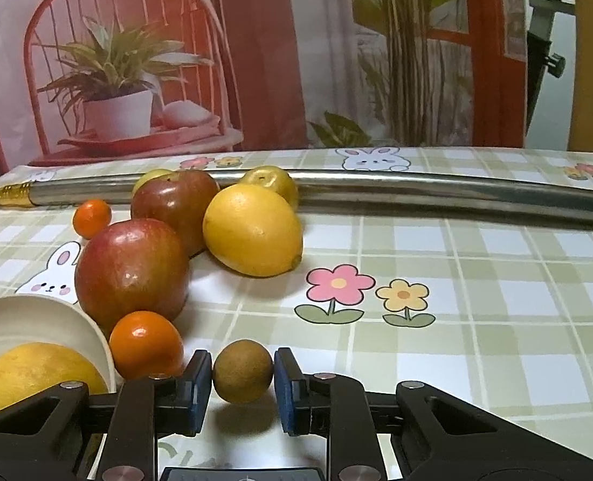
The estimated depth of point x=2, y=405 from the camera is 10.7 centimetres.
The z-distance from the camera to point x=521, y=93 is 57.6 centimetres.
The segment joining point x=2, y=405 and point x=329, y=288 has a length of 18.4 centimetres.
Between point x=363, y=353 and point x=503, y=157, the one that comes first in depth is point x=363, y=353.
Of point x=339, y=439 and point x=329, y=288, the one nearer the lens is point x=339, y=439.
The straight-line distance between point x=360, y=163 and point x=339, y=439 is 36.2 centimetres.
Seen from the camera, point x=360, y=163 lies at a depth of 40.8 centimetres.
